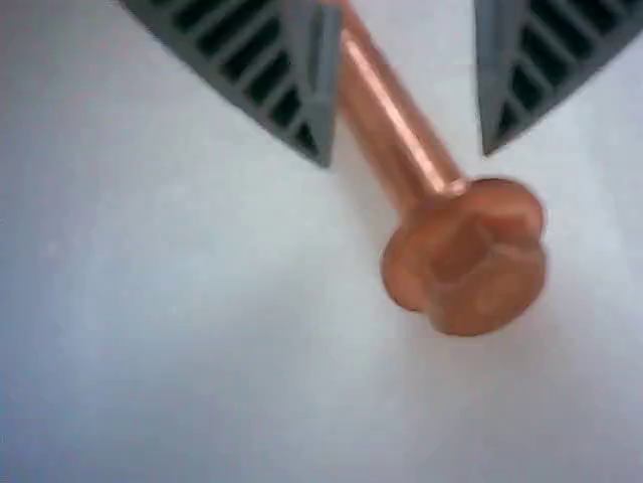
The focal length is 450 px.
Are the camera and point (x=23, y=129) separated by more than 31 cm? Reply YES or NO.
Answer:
NO
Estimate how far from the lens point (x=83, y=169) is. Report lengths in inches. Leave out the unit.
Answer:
5.8
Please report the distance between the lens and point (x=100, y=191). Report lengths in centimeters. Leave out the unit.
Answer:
15.1
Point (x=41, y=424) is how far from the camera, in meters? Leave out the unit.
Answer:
0.185
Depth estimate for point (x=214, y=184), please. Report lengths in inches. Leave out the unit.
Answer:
6.0
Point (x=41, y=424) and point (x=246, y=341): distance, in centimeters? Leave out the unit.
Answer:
9.2
